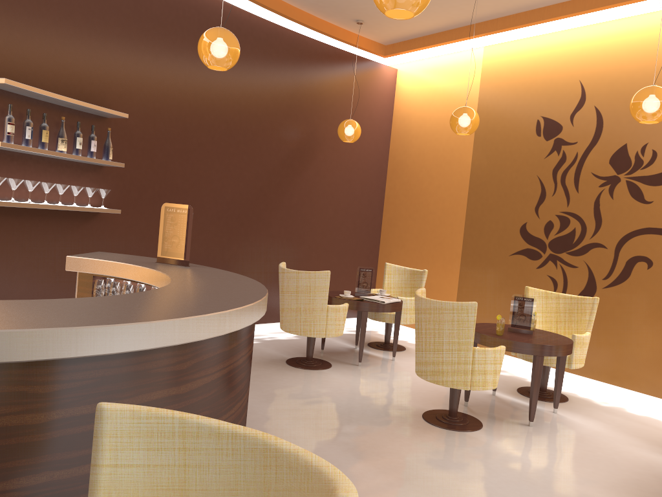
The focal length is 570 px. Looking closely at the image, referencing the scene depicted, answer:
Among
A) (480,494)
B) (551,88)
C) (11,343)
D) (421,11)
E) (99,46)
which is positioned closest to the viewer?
(11,343)

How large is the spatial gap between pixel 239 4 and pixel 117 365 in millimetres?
5682

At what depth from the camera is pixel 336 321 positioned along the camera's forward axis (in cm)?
566

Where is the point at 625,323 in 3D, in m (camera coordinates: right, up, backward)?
(2.98, -0.76, -5.81)

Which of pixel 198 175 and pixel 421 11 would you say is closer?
pixel 421 11

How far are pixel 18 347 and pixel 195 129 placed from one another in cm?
483

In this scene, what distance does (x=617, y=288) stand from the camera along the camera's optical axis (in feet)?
19.3

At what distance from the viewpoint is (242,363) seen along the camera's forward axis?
8.87ft

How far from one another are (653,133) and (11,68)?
578cm

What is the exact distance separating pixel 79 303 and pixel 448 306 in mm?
2728

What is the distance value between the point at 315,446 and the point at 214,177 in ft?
11.9

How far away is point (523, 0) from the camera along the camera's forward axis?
607 cm

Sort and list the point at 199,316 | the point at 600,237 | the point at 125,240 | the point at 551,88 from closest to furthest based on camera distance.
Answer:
the point at 199,316
the point at 125,240
the point at 600,237
the point at 551,88

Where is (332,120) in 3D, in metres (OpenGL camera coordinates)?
(0.02, 1.73, -7.76)

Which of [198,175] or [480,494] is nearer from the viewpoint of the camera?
[480,494]

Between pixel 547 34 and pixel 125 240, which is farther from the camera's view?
pixel 547 34

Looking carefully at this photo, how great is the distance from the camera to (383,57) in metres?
8.22

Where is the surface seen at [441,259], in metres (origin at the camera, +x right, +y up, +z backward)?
(1.48, -0.15, -7.67)

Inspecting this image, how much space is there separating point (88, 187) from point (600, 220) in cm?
508

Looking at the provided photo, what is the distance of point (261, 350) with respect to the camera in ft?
20.7

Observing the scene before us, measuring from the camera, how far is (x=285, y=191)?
734 cm

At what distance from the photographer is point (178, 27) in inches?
232

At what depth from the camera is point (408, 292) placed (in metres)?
7.29
